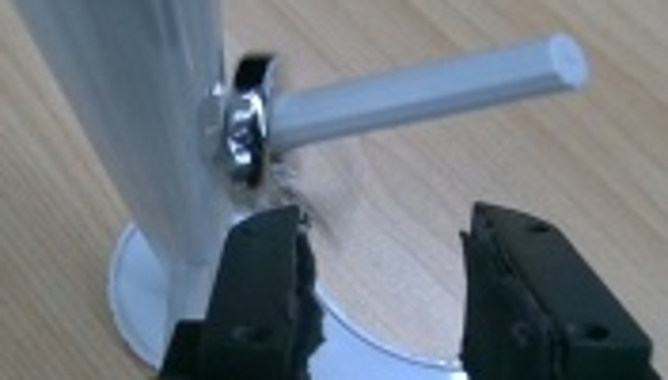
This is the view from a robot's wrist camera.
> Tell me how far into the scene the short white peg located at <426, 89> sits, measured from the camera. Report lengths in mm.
110 mm
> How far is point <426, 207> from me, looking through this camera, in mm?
268 mm
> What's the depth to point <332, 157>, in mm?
270 mm
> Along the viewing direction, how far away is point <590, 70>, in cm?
28.6 cm
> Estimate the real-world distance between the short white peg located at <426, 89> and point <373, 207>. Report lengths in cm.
15.7 cm
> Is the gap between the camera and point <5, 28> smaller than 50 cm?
Yes
